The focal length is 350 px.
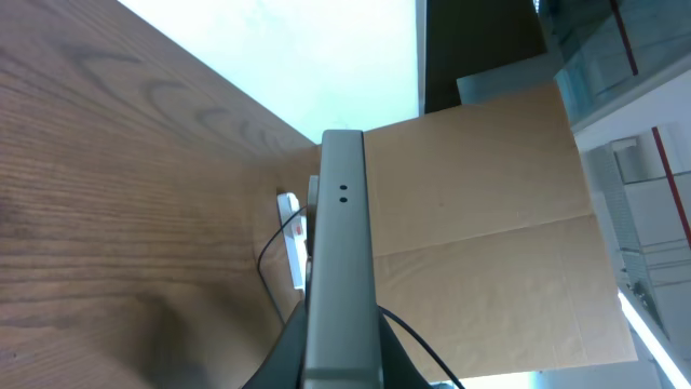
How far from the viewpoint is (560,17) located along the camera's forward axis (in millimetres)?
2900

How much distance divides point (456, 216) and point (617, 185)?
8.877 feet

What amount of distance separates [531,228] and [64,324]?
1.06m

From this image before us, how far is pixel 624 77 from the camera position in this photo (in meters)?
2.46

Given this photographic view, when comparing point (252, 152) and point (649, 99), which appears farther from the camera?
point (649, 99)

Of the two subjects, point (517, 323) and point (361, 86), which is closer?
point (361, 86)

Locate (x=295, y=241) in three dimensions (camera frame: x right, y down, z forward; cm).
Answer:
(-11.3, 10.0, 74.7)

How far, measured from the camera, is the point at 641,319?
2.66 metres

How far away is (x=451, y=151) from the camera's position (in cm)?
109.0

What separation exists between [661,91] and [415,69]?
1759 millimetres

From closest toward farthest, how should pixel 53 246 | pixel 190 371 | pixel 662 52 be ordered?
pixel 53 246 → pixel 190 371 → pixel 662 52

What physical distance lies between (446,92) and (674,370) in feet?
8.58

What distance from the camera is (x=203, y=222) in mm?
487

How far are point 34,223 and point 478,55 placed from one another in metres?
1.04

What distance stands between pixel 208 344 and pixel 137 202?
0.643 ft

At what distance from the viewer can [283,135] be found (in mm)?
909

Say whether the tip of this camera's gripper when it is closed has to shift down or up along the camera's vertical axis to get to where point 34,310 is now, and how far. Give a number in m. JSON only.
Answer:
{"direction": "down", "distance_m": 0.052}

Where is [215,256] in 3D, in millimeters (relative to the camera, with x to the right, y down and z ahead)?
(-188, 88, 494)

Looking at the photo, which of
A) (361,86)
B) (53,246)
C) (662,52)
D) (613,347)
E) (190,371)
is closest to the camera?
(53,246)

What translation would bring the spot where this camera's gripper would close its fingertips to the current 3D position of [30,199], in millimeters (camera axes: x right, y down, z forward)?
(-247, -30, 175)

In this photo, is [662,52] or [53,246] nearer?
[53,246]

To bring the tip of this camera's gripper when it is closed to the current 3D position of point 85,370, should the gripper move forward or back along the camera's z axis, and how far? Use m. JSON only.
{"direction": "forward", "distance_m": 0.188}

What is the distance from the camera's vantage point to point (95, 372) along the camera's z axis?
0.29m

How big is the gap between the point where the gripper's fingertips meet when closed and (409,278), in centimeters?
104.9

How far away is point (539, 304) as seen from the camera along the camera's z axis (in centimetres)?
99.6

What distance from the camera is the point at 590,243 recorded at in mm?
970

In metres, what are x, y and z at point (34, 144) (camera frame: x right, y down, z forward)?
(-0.256, -0.041, 0.282)
